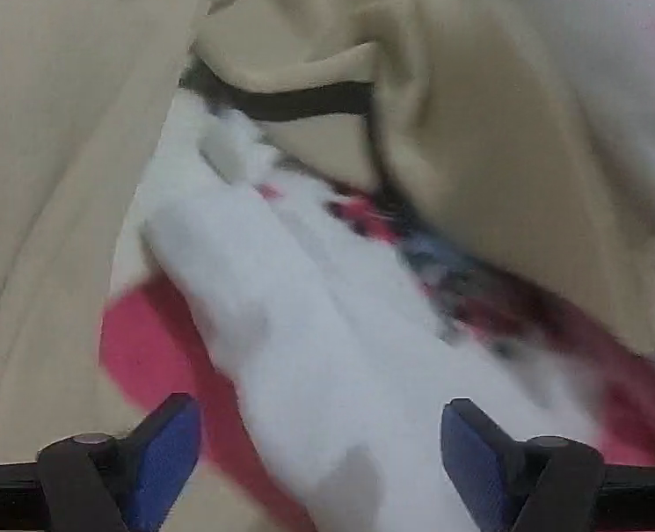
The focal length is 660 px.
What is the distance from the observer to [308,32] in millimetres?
250

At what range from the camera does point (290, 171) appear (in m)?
0.250

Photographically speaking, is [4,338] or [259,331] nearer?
[4,338]

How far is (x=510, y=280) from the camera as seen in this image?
28.0 cm

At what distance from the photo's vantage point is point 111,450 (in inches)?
3.89

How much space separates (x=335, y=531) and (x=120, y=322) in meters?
0.085

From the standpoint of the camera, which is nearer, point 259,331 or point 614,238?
point 259,331

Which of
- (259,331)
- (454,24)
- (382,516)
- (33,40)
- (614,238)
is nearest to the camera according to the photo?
(33,40)

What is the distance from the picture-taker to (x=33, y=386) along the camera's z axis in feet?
0.472

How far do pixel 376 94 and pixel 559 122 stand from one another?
0.080 m

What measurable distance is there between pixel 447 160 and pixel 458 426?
0.174m

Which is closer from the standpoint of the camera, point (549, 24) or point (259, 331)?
point (259, 331)

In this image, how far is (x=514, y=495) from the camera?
0.319 feet

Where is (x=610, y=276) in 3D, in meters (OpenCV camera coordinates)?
(0.109, 0.004, 0.238)

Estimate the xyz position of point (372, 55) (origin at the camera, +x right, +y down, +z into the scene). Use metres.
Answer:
(0.019, -0.089, 0.270)

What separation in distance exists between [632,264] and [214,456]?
0.543ft

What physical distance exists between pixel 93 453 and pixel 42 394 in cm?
5.8

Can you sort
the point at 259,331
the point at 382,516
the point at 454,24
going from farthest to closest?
1. the point at 454,24
2. the point at 259,331
3. the point at 382,516

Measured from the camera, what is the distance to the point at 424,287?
0.850ft

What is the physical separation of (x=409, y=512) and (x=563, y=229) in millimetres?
135

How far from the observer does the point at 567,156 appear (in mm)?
240

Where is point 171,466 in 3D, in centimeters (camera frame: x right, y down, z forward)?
(-2.9, 3.7, 11.7)

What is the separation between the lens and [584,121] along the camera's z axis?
0.773 ft
